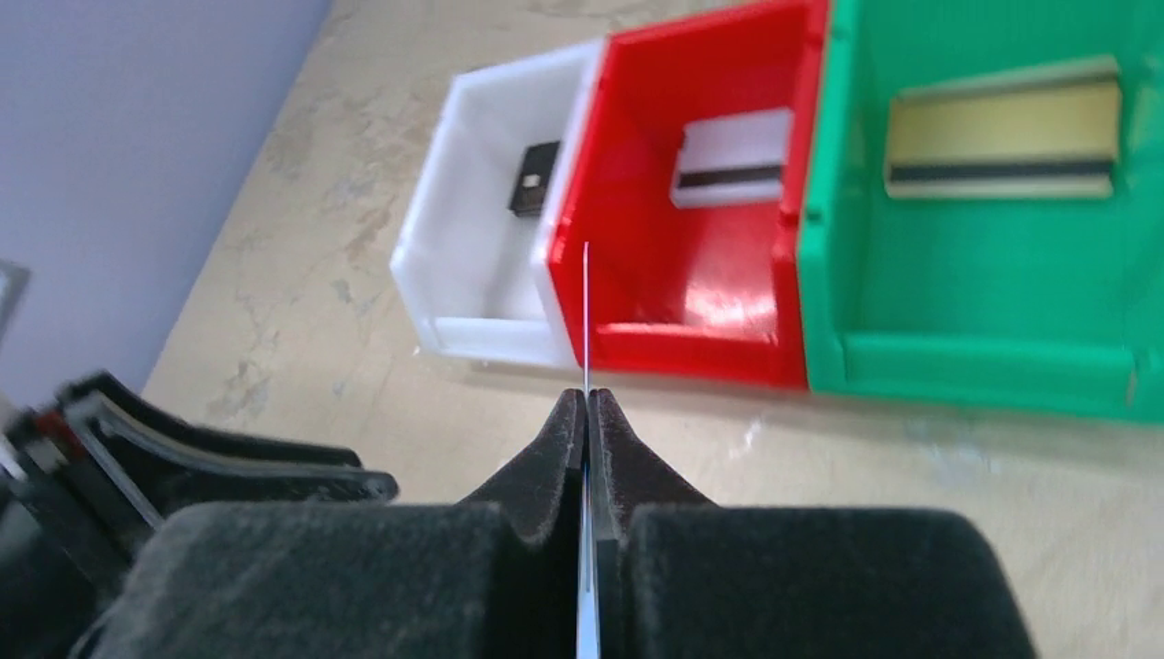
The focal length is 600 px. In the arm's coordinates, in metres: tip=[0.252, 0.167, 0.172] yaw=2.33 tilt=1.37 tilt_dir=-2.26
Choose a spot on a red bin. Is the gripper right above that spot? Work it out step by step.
Red bin: pixel (692, 267)
Where the gripper would land: (767, 499)
Gap right in the picture ≈ -0.025 m
Gap up in the picture ≈ 0.130 m
Picture right, in the arm's axes = (cos(yaw), sin(yaw)) = (cos(2.33), sin(2.33)) = (-0.688, 0.725)
Picture up, in the arm's axes = (-sin(yaw), cos(yaw)) = (-0.725, -0.688)
Move = gap right × picture right + gap up × picture up = -0.025 × (-0.688, 0.725) + 0.130 × (-0.725, -0.688) = (-0.077, -0.108) m
Goal = tip + move = (0.252, 0.167) + (-0.077, -0.108) = (0.175, 0.059) m
Distance to move = √((-0.077)² + (-0.108)²) = 0.133 m
Lined up (within 0.02 m)? 0.133 ≥ 0.02, so no
